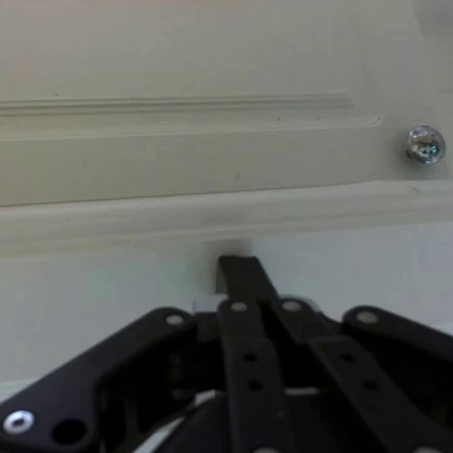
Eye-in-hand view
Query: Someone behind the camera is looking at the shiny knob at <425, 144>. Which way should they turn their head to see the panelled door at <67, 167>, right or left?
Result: left
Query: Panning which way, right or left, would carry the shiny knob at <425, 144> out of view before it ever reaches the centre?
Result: left
